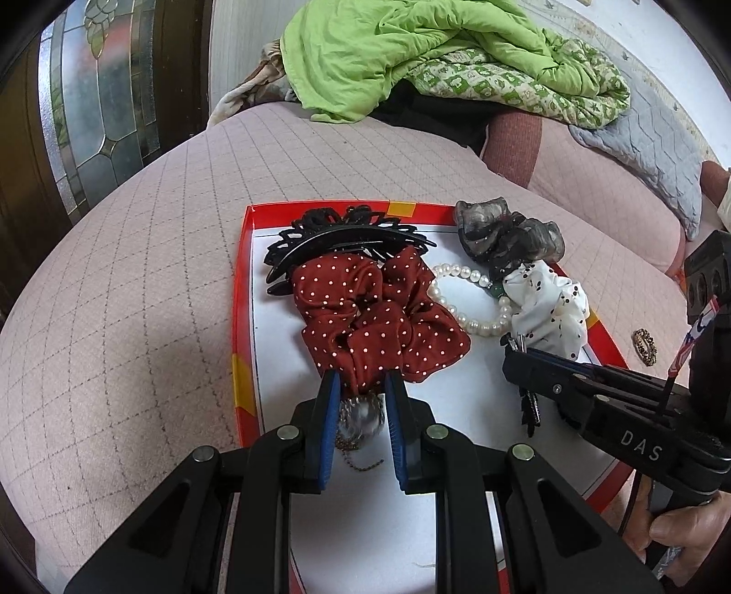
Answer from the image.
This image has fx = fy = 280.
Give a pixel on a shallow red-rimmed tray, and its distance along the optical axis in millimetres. (240, 320), 133 mm
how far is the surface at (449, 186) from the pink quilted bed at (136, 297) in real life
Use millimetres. 382 mm
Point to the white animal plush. Not visible
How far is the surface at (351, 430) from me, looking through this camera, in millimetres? 123 mm
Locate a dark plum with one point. Dark plum not found
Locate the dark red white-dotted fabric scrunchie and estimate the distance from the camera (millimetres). (378, 315), 134 mm
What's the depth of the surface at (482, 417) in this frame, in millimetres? 140 mm
